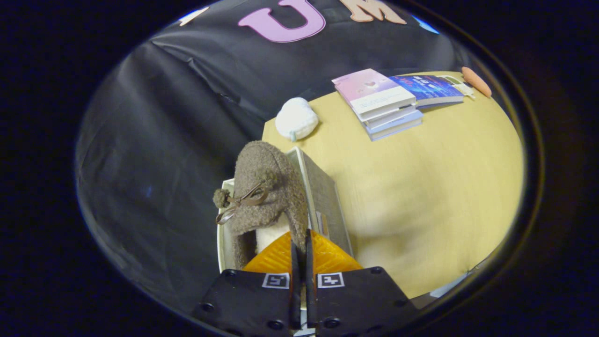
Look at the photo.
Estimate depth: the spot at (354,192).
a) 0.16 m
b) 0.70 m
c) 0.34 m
c

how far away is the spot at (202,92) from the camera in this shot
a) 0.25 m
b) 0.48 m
b

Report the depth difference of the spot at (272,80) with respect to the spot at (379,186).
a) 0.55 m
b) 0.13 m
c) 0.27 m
c

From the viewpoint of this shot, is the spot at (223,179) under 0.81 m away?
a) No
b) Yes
b

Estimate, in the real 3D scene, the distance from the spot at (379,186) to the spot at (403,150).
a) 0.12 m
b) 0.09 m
a

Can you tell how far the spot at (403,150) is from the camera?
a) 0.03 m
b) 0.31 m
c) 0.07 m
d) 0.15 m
b

